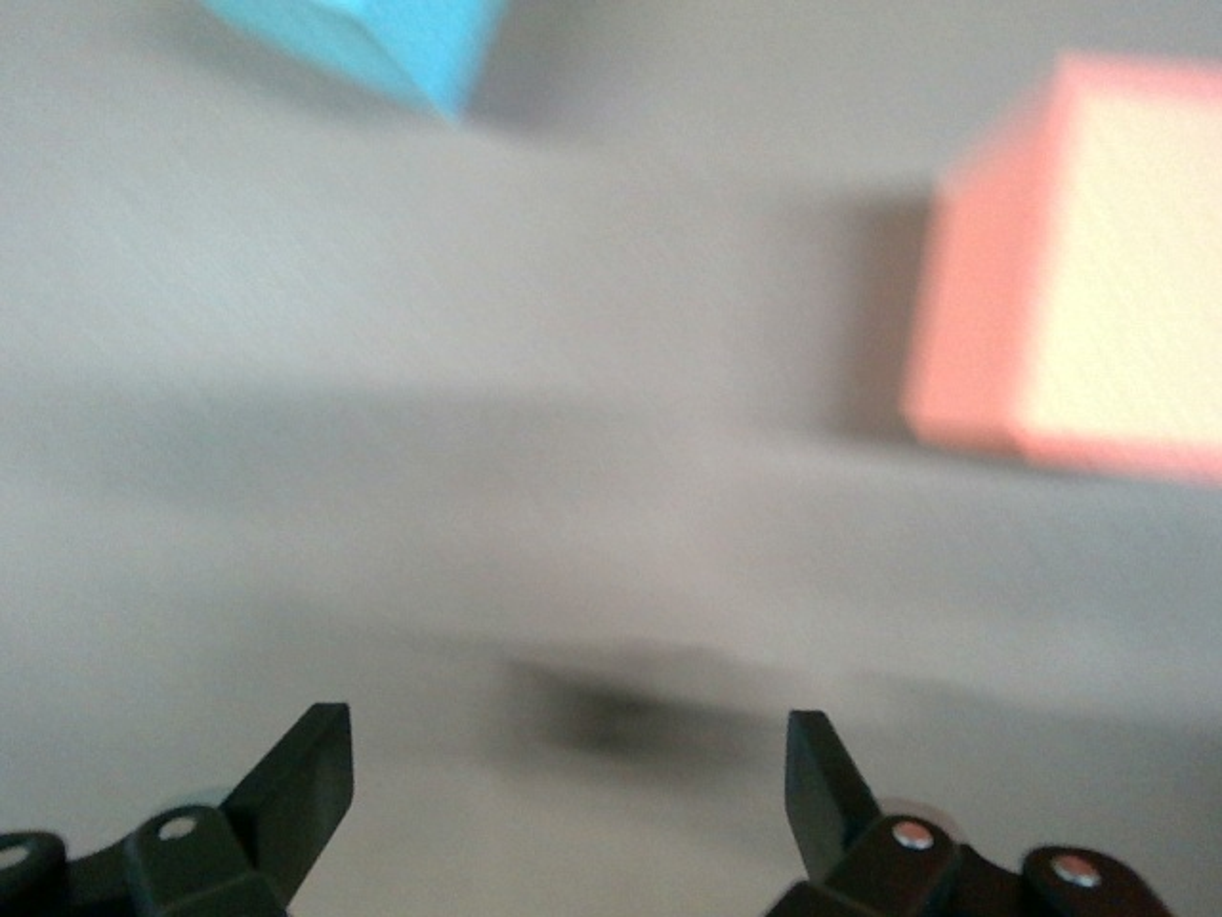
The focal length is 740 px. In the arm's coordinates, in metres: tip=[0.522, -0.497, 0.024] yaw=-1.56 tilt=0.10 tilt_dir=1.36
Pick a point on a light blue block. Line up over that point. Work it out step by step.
Light blue block: pixel (417, 52)
Spot straight below the gripper: (587, 700)
Offset right in the image ≈ -0.028 m
Offset up in the image ≈ 0.150 m
Image right, in the arm's axes = (cos(yaw), sin(yaw)) = (cos(-1.56), sin(-1.56)) = (0.011, -1.000)
Image up, in the arm's axes = (-sin(yaw), cos(yaw)) = (1.000, 0.011)
Move = offset right · image right + offset up · image up = -0.028 · (0.011, -1.000) + 0.150 · (1.000, 0.011) = (0.150, 0.030) m
Target = tip + move = (0.522, -0.497) + (0.150, 0.030) = (0.672, -0.467) m
Distance to move = √(0.150² + 0.030²) = 0.153 m
Lined up before the move (within 0.02 m)? 0.153 ≥ 0.02, so no
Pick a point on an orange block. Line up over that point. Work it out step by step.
Orange block: pixel (1066, 339)
Spot straight below the gripper: (587, 700)
Offset right in the image ≈ 0.082 m
Offset up in the image ≈ 0.083 m
Image right, in the arm's axes = (cos(yaw), sin(yaw)) = (cos(-1.56), sin(-1.56)) = (0.011, -1.000)
Image up, in the arm's axes = (-sin(yaw), cos(yaw)) = (1.000, 0.011)
Move = offset right · image right + offset up · image up = 0.082 · (0.011, -1.000) + 0.083 · (1.000, 0.011) = (0.084, -0.081) m
Target = tip + move = (0.522, -0.497) + (0.084, -0.081) = (0.606, -0.578) m
Distance to move = √(0.084² + (-0.081)²) = 0.117 m
Lined up before the move (within 0.02 m)? 0.117 ≥ 0.02, so no
